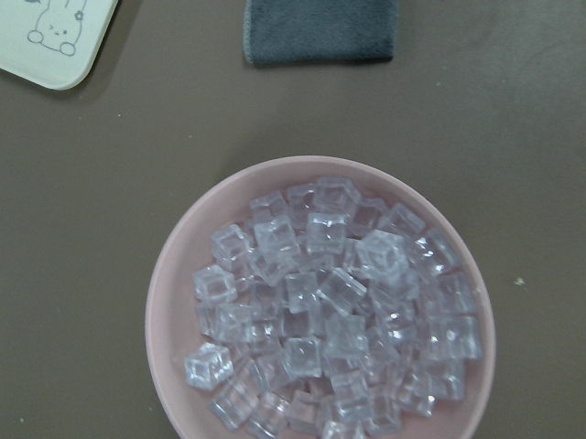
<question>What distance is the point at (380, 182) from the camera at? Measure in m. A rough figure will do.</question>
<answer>0.24 metres from the camera.</answer>
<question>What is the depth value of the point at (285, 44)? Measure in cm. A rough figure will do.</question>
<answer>Maybe 34 centimetres.</answer>
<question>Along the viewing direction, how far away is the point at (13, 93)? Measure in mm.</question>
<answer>Roughly 408 millimetres.</answer>
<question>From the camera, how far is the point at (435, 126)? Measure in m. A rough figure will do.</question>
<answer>Looks like 0.32 metres.</answer>
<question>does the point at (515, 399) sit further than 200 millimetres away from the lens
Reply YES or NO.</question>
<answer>YES</answer>
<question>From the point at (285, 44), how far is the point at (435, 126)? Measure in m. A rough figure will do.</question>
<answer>Roughly 0.13 metres in a straight line.</answer>
